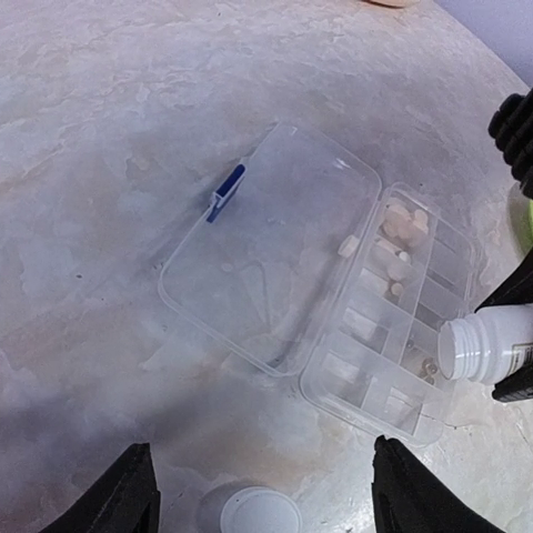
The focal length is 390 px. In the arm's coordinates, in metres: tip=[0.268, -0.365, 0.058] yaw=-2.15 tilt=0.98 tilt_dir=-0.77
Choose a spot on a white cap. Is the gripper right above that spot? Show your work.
White cap: pixel (257, 510)
Spot straight below the gripper: (229, 461)
Offset right in the image ~ 0.011 m
Offset up in the image ~ -0.020 m
Image right, in the arm's axes = (cos(yaw), sin(yaw)) = (cos(-2.15), sin(-2.15)) = (-0.547, -0.837)
Image up, in the arm's axes = (-sin(yaw), cos(yaw)) = (0.837, -0.547)
Move = offset right * image right + offset up * image up = 0.011 * (-0.547, -0.837) + (-0.020) * (0.837, -0.547) = (-0.023, 0.002) m
Target = tip + move = (0.268, -0.365) + (-0.023, 0.002) = (0.245, -0.363) m
Length of the move = sqrt((-0.023)**2 + 0.002**2) = 0.023 m
Lined up (within 0.02 m)? 0.023 >= 0.02, so no
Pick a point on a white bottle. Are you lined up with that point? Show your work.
White bottle: pixel (486, 344)
Spot straight below the gripper: (229, 461)
Offset right in the image ~ 0.089 m
Offset up in the image ~ 0.033 m
Image right, in the arm's axes = (cos(yaw), sin(yaw)) = (cos(-2.15), sin(-2.15)) = (-0.547, -0.837)
Image up, in the arm's axes = (-sin(yaw), cos(yaw)) = (0.837, -0.547)
Move = offset right * image right + offset up * image up = 0.089 * (-0.547, -0.837) + 0.033 * (0.837, -0.547) = (-0.021, -0.093) m
Target = tip + move = (0.268, -0.365) + (-0.021, -0.093) = (0.247, -0.458) m
Length of the move = sqrt((-0.021)**2 + (-0.093)**2) = 0.095 m
Lined up (within 0.02 m)? 0.095 >= 0.02, so no
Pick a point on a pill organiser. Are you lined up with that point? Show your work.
Pill organiser: pixel (329, 280)
Spot straight below the gripper: (229, 461)
Offset right in the image ~ 0.048 m
Offset up in the image ~ 0.082 m
Image right, in the arm's axes = (cos(yaw), sin(yaw)) = (cos(-2.15), sin(-2.15)) = (-0.547, -0.837)
Image up, in the arm's axes = (-sin(yaw), cos(yaw)) = (0.837, -0.547)
Move = offset right * image right + offset up * image up = 0.048 * (-0.547, -0.837) + 0.082 * (0.837, -0.547) = (0.042, -0.085) m
Target = tip + move = (0.268, -0.365) + (0.042, -0.085) = (0.310, -0.450) m
Length of the move = sqrt(0.042**2 + (-0.085)**2) = 0.095 m
Lined up (within 0.02 m)? 0.095 >= 0.02, so no
